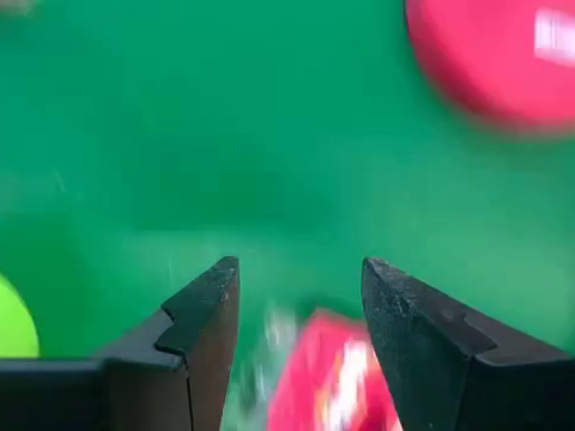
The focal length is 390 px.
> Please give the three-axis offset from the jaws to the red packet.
The displacement from the fingertips to the red packet in the end-effector frame is 2.3 cm right, 11.9 cm down and 7.5 cm forward.
